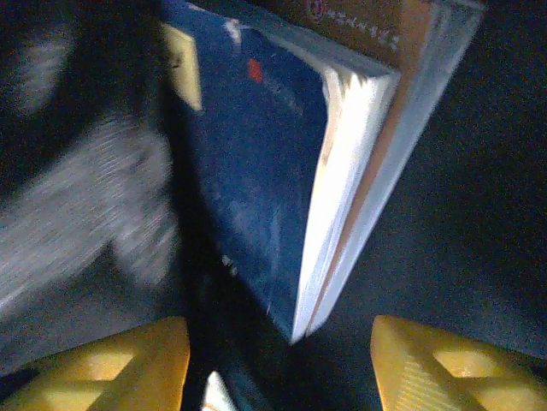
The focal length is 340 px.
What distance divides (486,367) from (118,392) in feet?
0.230

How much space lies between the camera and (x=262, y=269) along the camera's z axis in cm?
14.8

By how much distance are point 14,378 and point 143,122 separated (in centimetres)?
9.8

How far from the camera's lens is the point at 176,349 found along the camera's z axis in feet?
0.275

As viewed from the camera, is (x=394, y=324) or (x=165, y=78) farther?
(x=165, y=78)

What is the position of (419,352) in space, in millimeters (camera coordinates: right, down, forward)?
(30, 30, 69)

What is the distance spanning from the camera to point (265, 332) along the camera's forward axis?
7.18 inches

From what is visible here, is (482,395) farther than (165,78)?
No

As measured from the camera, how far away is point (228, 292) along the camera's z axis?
188mm

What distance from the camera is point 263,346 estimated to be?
0.595 feet

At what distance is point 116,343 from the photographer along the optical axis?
0.073m

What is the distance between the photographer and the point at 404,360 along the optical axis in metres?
0.071

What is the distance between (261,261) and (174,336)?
6.6cm

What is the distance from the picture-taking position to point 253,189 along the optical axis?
0.125 metres

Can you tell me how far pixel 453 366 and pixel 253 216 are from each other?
84 mm

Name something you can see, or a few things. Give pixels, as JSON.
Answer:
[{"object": "blue book", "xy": [249, 163]}, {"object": "brown book", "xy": [367, 26]}]

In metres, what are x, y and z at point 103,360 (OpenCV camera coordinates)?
(-0.037, 0.033, 0.071)
